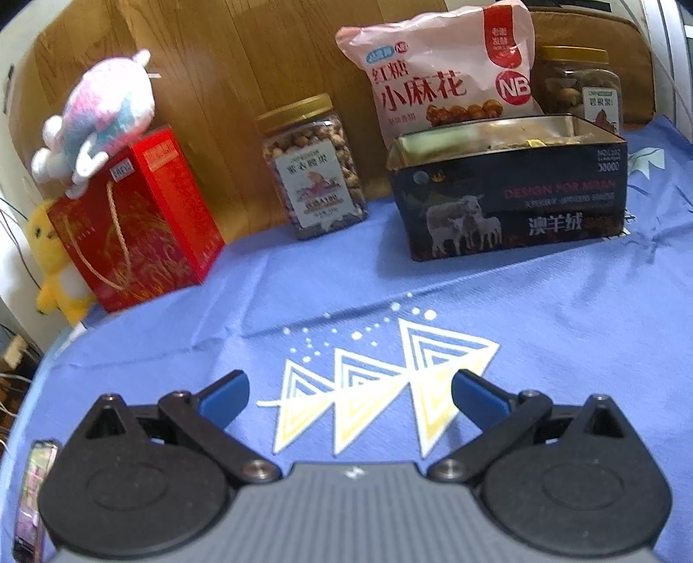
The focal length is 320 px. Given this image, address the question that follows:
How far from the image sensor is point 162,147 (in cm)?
31.4

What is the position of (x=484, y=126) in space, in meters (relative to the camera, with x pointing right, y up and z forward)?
(0.137, 0.180, 0.287)

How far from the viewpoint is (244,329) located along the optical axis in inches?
10.06

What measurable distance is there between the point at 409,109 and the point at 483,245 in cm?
18.6

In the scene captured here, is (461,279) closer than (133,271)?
Yes

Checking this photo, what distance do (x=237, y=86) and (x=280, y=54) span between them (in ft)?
0.234

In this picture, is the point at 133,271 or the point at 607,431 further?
the point at 133,271

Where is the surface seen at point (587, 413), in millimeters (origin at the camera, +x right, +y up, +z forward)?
(65, -33, 69)

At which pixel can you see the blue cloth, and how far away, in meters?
(542, 312), 0.180 meters

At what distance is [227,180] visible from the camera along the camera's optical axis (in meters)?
0.422

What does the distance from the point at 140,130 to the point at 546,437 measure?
464 mm

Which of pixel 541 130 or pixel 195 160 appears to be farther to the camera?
pixel 195 160

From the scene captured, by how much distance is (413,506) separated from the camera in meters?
0.048

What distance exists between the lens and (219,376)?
21.7 cm

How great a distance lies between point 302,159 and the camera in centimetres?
31.9

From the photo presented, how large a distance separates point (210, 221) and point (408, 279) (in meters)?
0.310

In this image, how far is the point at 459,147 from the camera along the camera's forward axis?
0.302 metres

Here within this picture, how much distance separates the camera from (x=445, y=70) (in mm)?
277
